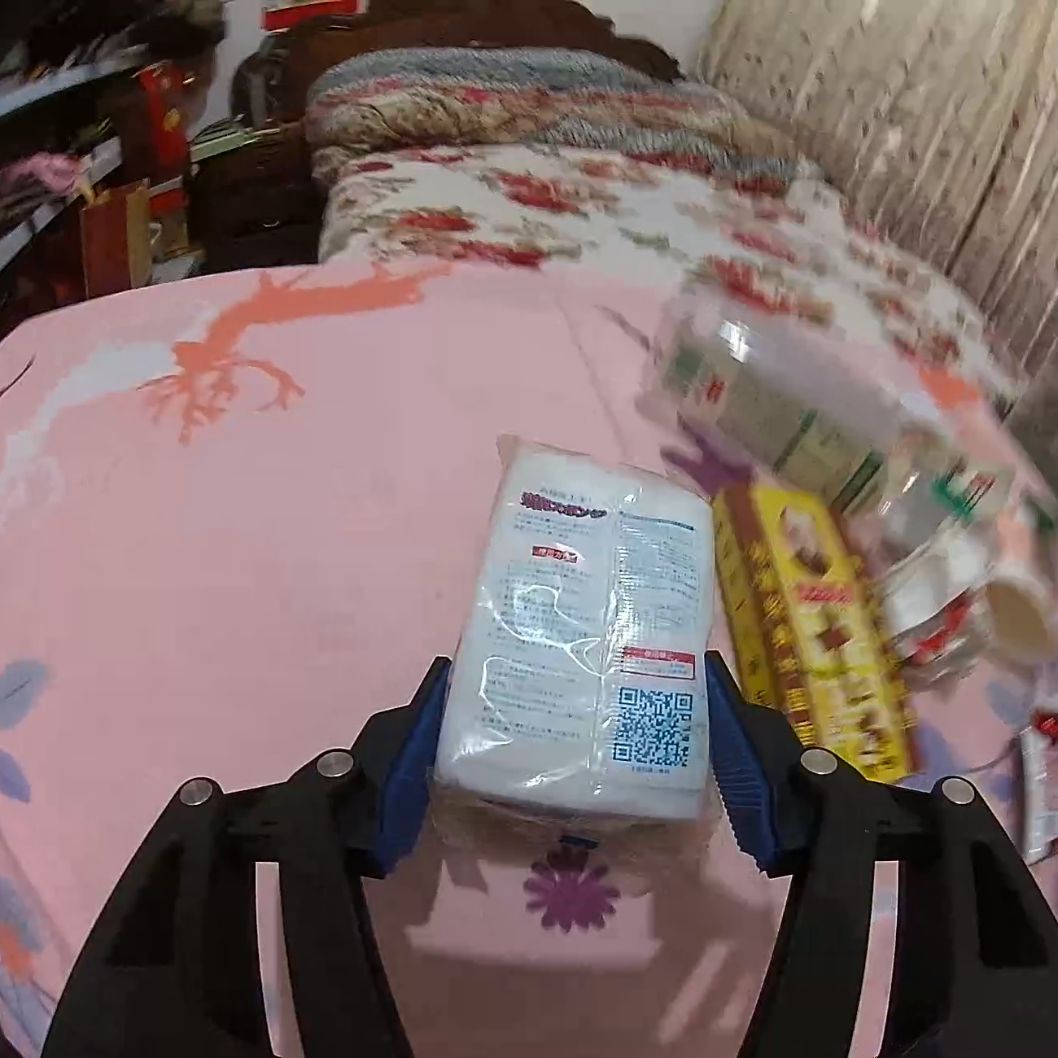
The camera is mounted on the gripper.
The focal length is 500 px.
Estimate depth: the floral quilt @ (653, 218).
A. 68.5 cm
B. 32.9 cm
A.
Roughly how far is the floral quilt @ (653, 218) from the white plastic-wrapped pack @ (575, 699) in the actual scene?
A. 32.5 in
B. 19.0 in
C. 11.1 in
A.
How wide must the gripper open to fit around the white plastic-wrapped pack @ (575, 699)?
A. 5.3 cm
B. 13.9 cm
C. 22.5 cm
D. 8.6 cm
A.
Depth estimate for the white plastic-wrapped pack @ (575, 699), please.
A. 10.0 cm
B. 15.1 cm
A.
